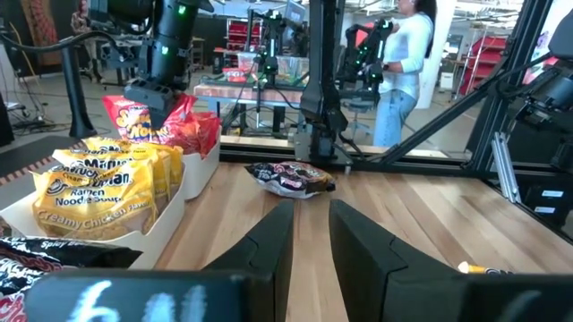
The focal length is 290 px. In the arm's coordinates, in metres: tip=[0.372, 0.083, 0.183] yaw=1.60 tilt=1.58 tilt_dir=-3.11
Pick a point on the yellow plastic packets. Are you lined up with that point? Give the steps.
Yellow plastic packets: at (98, 192)
Spot straight below the gripper: below the image
Error right in the image ≈ -0.216 m
Error up in the image ≈ 0.192 m
Image right, in the arm's axes = (cos(yaw), sin(yaw)) = (cos(1.60), sin(1.60)) = (-0.029, 1.000)
Image up, in the arm's axes = (-sin(yaw), cos(yaw)) = (-1.000, -0.029)
Move = error right × image right + error up × image up = -0.216 × (-0.029, 1.000) + 0.192 × (-1.000, -0.029) = (-0.186, -0.222) m
Target = tip + move = (0.372, 0.083) + (-0.186, -0.222) = (0.186, -0.139) m
Length of the move = √((-0.186)² + (-0.222)²) = 0.290 m
Lined up (within 0.02 m)? 0.290 ≥ 0.02, so no
